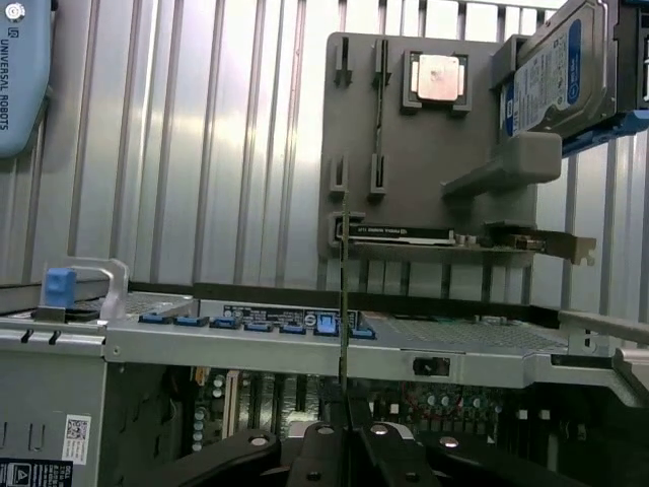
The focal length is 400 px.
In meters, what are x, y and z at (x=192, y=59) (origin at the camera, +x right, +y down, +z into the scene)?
(-0.127, -0.182, 0.382)

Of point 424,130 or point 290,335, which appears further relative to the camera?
point 424,130

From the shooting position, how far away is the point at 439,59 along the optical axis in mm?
371

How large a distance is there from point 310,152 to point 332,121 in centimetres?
3.6

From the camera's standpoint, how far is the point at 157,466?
0.982ft

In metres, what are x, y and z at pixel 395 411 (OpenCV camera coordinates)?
(0.062, 0.140, 0.341)

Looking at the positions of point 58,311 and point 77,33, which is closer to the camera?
point 58,311

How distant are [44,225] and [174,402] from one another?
21.0cm

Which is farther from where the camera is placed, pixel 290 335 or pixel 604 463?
pixel 604 463

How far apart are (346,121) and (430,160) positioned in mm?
88

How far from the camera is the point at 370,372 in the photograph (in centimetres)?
21.1

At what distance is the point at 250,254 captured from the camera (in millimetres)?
377

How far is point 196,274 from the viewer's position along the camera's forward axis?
37.5 cm

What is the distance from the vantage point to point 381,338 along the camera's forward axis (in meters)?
0.240

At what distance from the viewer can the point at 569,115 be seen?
0.903 ft

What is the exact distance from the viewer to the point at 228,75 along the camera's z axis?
1.257 feet

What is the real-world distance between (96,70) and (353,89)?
247 millimetres

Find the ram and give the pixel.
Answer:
(345, 303)
